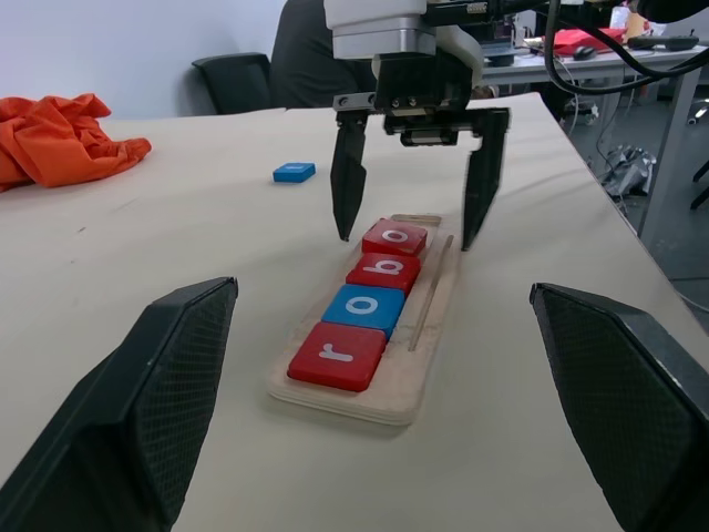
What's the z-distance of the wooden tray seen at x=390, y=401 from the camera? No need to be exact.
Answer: 6 inches
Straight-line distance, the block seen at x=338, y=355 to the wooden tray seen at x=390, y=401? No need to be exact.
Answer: 1 inch
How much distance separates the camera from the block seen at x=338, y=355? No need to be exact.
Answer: 7 inches
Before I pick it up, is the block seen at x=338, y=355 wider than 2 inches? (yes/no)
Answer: No
